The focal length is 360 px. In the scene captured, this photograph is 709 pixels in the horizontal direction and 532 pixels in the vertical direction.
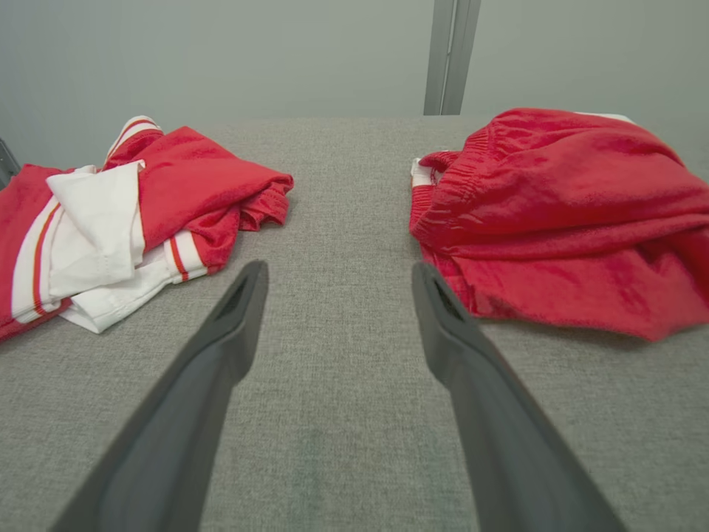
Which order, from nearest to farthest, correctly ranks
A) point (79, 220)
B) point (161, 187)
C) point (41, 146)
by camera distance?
point (79, 220)
point (161, 187)
point (41, 146)

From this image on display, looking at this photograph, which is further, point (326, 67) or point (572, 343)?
point (326, 67)

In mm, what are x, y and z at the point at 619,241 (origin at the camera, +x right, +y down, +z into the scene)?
(130, -12, 184)

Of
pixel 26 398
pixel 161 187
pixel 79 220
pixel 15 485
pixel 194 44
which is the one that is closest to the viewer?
pixel 15 485

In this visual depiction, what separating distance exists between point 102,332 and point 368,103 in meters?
0.640

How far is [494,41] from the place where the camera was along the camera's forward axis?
62.3 centimetres

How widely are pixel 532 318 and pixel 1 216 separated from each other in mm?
318

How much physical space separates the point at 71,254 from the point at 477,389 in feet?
0.758

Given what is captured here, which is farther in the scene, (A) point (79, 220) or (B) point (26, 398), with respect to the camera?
(A) point (79, 220)

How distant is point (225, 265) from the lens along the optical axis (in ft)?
0.719

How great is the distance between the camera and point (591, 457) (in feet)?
0.492

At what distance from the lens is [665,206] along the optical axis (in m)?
0.179

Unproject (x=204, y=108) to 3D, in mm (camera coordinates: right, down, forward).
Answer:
(-303, -319, 699)

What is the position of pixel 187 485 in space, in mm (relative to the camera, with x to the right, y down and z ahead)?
(-28, 37, 59)

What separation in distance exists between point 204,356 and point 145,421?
1.6 centimetres

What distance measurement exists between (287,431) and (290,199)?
16.8 centimetres

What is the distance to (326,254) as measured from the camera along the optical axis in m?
0.225

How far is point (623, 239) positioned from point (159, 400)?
0.687ft

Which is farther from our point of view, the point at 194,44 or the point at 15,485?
the point at 194,44

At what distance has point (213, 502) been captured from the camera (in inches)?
5.43

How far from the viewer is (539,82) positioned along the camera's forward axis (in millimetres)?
666

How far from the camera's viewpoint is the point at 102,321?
182 millimetres

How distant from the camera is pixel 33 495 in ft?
0.444
